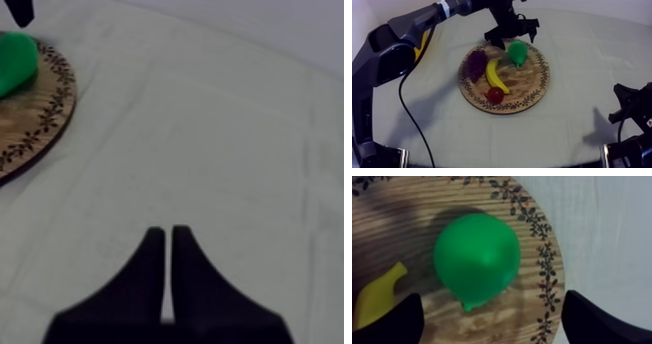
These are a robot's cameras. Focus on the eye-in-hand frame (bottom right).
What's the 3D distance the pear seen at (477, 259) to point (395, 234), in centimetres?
8.1 cm or so.
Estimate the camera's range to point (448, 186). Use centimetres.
About 18.7 cm from the camera.
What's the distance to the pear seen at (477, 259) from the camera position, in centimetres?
Depth: 16.8 cm.
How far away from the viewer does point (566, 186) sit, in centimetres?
Roughly 24.7 cm from the viewpoint.
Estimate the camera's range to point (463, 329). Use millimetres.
The depth is 233 mm.
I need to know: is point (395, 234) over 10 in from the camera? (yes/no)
No
